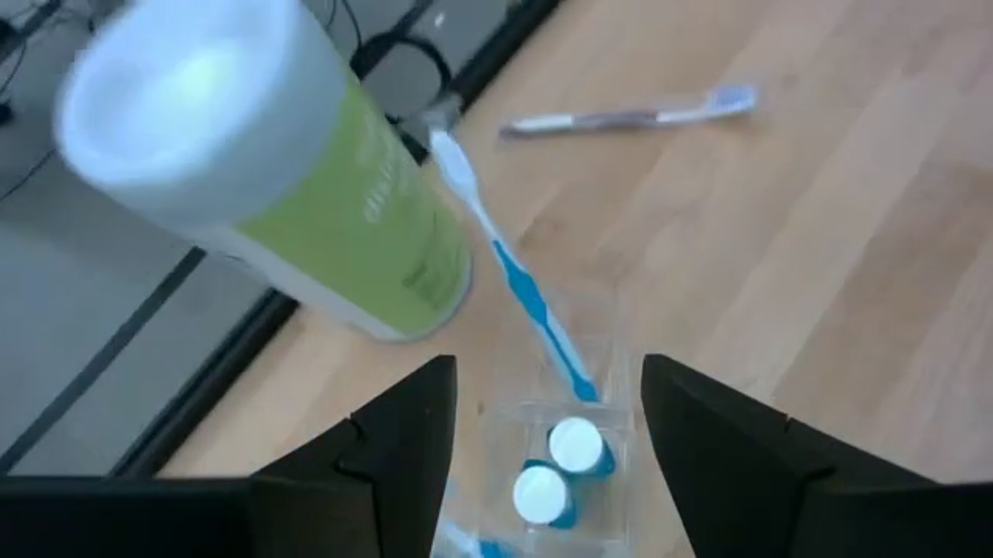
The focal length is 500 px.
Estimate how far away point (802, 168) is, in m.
0.33
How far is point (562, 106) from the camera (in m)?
0.39
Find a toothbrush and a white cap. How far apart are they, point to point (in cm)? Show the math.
Toothbrush: at (453, 161), depth ~ 21.6 cm
White cap: at (539, 487), depth ~ 20.9 cm
Difference in the image plane ~ 14.2 cm
Depth difference = 21.6 - 20.9 = 0.7 cm
Straight-line distance = sqrt(difference in the image plane**2 + depth difference**2) = sqrt(14.2**2 + 0.7**2) = 14.2 cm
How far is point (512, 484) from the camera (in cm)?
30.4
